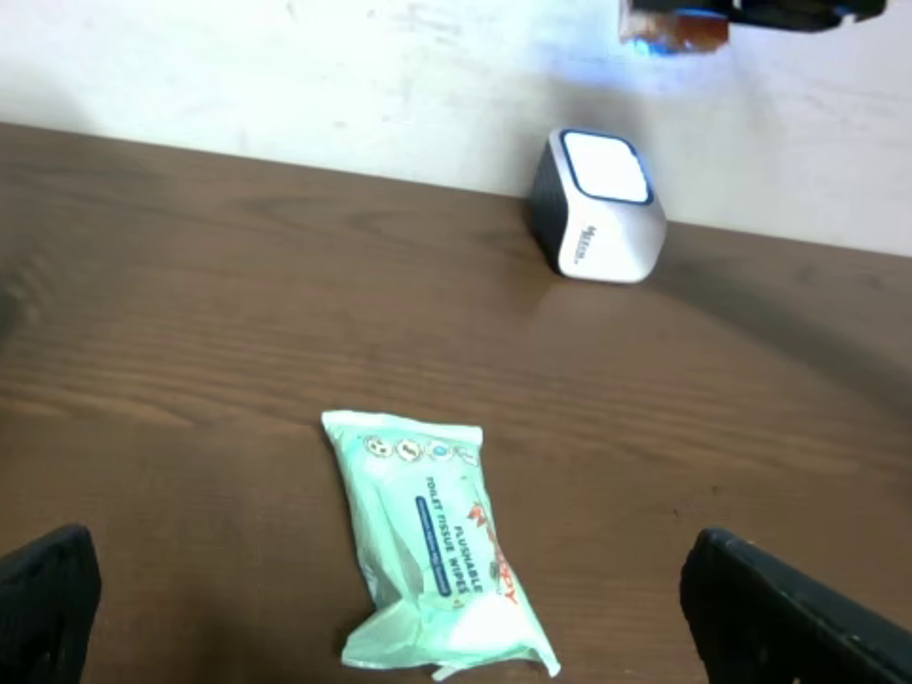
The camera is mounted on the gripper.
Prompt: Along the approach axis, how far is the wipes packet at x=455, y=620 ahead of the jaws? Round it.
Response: roughly 4 inches

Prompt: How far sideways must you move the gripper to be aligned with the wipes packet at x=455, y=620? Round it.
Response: 1 inch to the right

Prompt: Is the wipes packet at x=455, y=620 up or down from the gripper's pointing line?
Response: down

